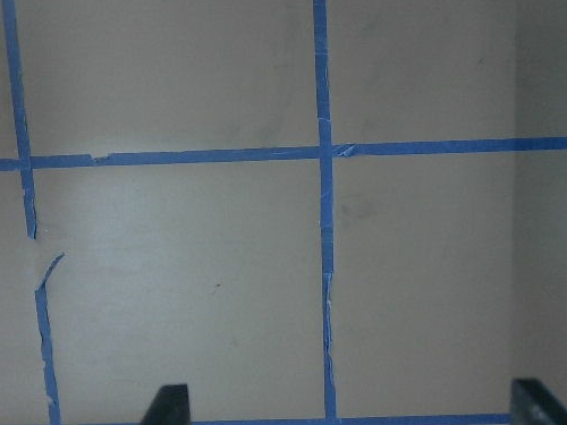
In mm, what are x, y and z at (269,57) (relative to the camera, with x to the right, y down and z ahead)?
(-11, -122, 411)

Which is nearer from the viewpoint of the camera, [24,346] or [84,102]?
[84,102]

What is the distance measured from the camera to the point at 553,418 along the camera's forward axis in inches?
4.69

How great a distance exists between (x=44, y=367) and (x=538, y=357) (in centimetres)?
43.1

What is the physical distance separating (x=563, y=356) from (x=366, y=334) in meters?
0.17

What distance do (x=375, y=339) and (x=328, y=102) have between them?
205 mm

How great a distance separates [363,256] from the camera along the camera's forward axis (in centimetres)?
43.8

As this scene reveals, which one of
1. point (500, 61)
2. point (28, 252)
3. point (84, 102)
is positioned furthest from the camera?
point (28, 252)

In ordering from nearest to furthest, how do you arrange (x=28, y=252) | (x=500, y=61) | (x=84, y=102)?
(x=500, y=61), (x=84, y=102), (x=28, y=252)

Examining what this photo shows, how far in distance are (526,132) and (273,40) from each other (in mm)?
214

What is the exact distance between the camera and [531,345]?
443 millimetres

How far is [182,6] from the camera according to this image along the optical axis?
408mm

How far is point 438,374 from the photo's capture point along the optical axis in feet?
1.49

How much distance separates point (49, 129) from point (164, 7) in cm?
13.7

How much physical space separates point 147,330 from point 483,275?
0.29 meters

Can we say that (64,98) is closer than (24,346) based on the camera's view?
Yes

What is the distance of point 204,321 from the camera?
0.46 meters

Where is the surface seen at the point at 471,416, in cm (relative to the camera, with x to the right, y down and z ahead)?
(16.6, 18.1, 45.9)

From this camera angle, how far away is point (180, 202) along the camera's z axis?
1.440 ft

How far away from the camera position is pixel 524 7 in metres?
0.39

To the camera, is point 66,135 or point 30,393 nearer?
point 66,135

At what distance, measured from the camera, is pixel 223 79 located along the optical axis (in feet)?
1.37

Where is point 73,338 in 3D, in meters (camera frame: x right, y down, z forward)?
(-0.183, 0.109, 0.469)
